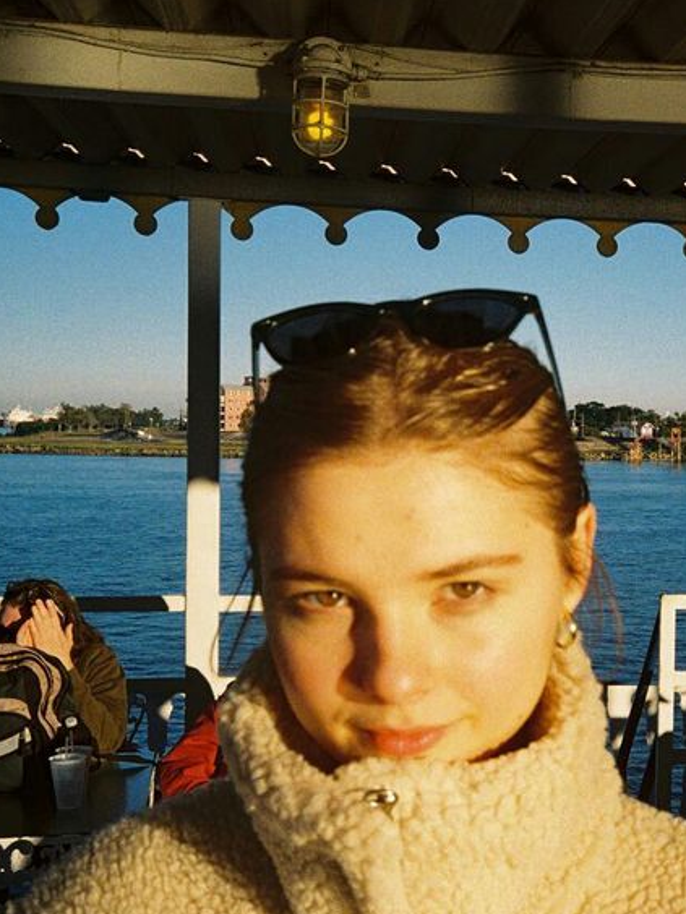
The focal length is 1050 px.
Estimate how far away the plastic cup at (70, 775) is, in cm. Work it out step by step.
Edge pixels: (70, 746), (70, 812)
Actual size ≈ 16.7 cm
Apparent size = 812 - 746 = 66 px
Distance from the camera = focal length · actual size / apparent size = 1050 · 16.7 / 66 = 265.7 cm
